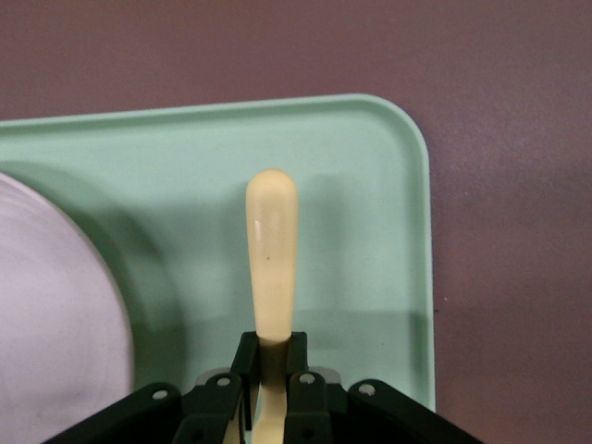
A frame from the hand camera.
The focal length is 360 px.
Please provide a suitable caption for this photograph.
A robotic gripper grasps a pale yellow handle above a light green tray.

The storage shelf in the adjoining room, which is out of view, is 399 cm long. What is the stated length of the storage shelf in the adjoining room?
399 cm

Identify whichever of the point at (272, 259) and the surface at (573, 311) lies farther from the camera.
The surface at (573, 311) is deeper.

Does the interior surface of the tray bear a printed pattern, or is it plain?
The interior surface of the tray is plain, with only soft shadows falling across it.

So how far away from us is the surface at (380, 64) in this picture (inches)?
It's about 7.0 inches away.

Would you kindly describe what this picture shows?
The picture shows a black gripper holding a pale yellow, rounded handle over a light green tray on a brownish surface, with part of a pale pinkish round dish visible at the left.

